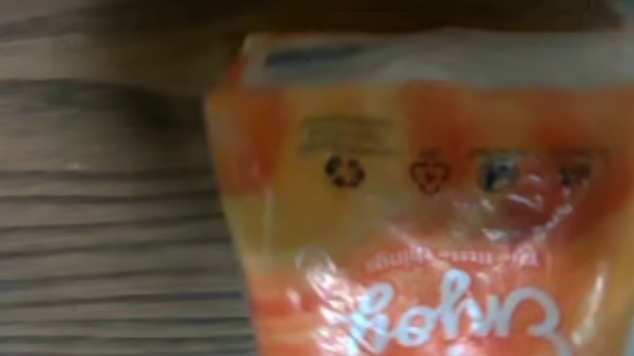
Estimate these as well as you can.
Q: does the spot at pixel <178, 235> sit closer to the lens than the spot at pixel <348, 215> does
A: No
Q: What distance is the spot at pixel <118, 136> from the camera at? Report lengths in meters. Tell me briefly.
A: Estimated at 0.108m.
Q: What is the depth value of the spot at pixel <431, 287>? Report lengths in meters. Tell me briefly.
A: About 0.077m.
